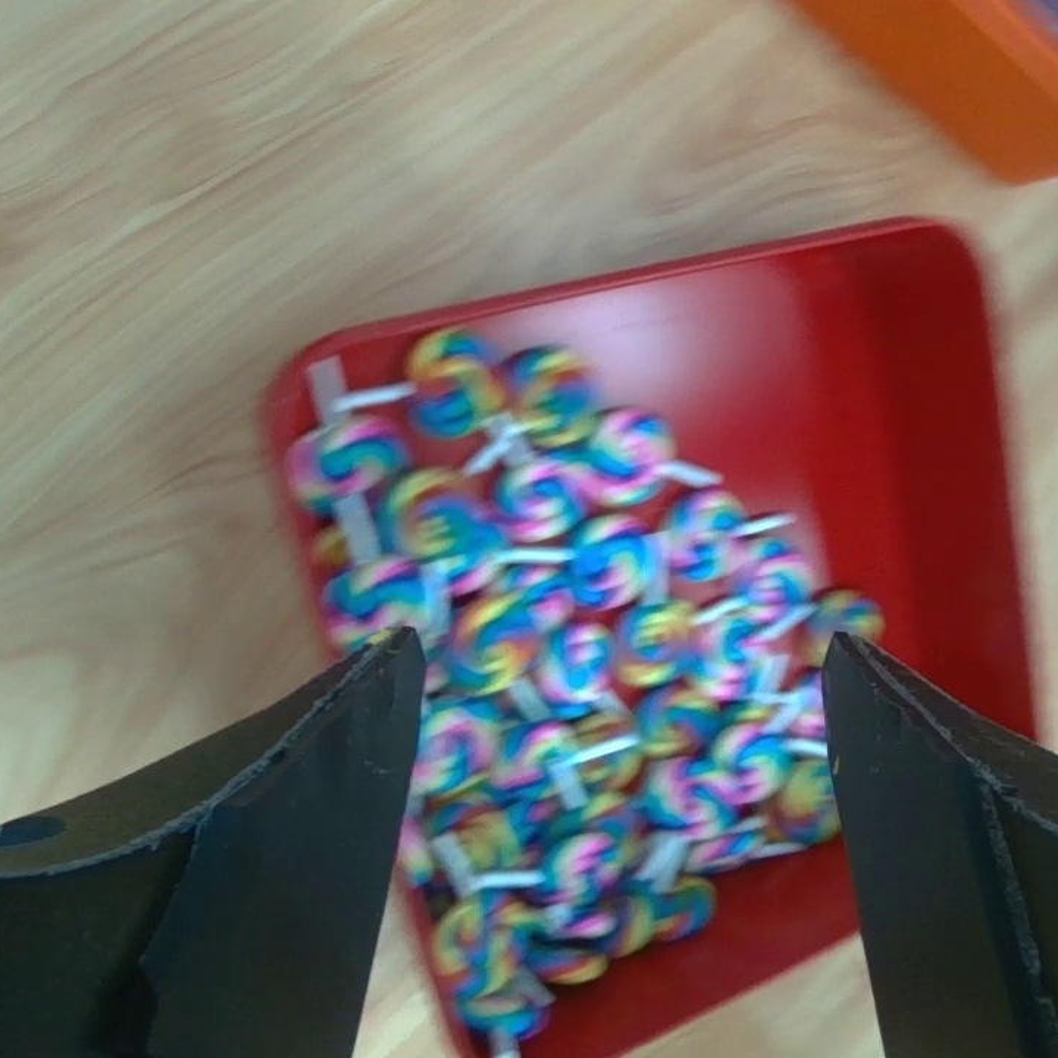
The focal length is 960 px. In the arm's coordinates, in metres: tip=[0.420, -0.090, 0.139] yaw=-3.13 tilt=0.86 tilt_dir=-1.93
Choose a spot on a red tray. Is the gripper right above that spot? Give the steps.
Red tray: at (801, 347)
Spot straight below the gripper: (466, 575)
Gap right in the image ≈ 0.107 m
Gap up in the image ≈ 0.065 m
Image right, in the arm's axes = (cos(yaw), sin(yaw)) = (cos(-3.13), sin(-3.13)) = (-1.000, -0.012)
Image up, in the arm's axes = (-sin(yaw), cos(yaw)) = (0.012, -1.000)
Move = gap right × image right + gap up × image up = 0.107 × (-1.000, -0.012) + 0.065 × (0.012, -1.000) = (-0.106, -0.066) m
New position = tip + move = (0.420, -0.090) + (-0.106, -0.066) = (0.314, -0.156) m
Length of the move = √((-0.106)² + (-0.066)²) = 0.125 m
Lined up (within 0.02 m)? 0.125 ≥ 0.02, so no
